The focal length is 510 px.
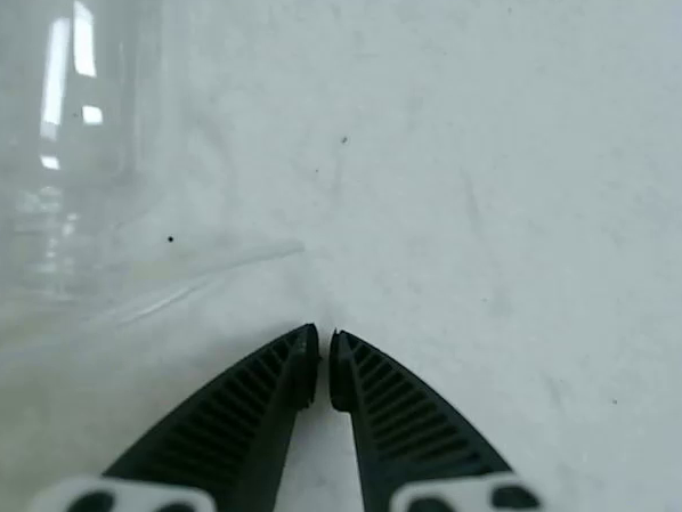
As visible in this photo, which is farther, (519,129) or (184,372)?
(519,129)

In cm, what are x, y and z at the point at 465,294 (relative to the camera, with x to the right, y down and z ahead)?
(4.2, 1.3, 17.3)

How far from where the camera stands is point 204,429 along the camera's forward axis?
0.096m

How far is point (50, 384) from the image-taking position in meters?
0.126

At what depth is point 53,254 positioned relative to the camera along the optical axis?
0.424 feet

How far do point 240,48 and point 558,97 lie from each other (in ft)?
0.398

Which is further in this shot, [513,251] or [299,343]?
[513,251]

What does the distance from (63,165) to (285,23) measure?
8.2 centimetres

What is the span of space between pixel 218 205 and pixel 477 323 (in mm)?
92

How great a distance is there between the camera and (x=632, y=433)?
18.3cm

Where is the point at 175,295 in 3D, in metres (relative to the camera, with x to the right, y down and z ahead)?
(-0.045, 0.011, 0.139)

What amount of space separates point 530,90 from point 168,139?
134 mm

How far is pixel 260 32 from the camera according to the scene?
0.537ft

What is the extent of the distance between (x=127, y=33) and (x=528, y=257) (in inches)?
5.71

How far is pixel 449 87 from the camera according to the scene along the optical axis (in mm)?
184

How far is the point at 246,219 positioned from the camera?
0.151 meters

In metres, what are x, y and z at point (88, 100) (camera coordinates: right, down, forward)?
(-0.064, -0.039, 0.132)

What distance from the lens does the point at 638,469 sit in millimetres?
181

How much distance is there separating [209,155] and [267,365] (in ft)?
0.219

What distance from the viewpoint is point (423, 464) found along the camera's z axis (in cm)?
8.7
